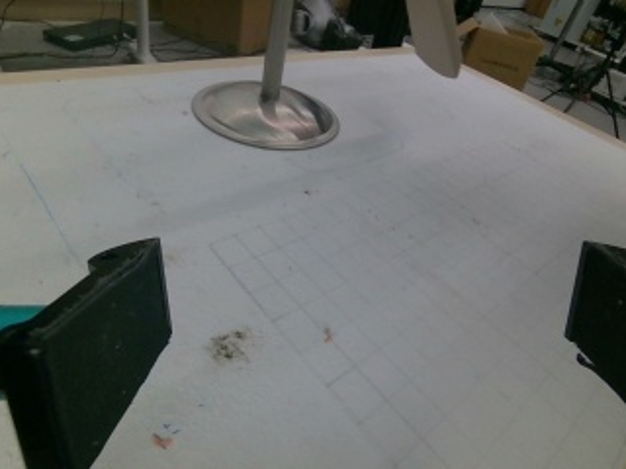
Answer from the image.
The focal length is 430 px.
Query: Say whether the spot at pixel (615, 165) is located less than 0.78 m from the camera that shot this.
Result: yes
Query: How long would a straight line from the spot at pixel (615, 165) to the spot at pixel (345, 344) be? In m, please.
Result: 0.513
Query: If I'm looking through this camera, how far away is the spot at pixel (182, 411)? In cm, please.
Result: 19.3
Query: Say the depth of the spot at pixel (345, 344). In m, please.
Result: 0.238
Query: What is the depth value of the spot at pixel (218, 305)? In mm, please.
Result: 243
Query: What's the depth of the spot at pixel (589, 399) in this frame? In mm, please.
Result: 242
